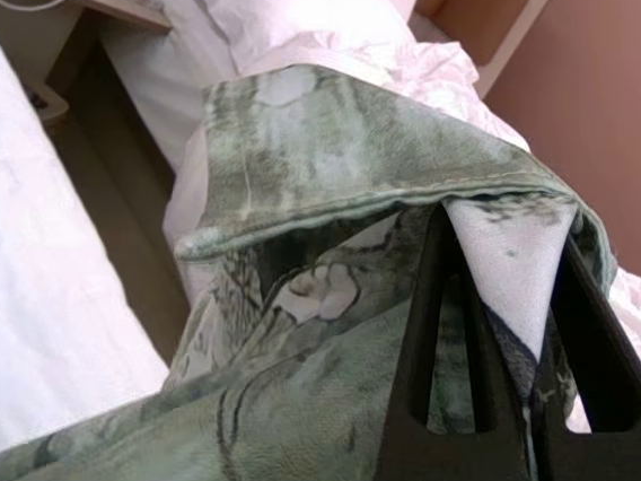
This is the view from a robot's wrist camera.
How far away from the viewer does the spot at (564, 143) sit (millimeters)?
2627 millimeters
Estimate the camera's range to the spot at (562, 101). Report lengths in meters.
2.624 meters
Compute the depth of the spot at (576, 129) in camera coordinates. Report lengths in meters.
2.600 meters
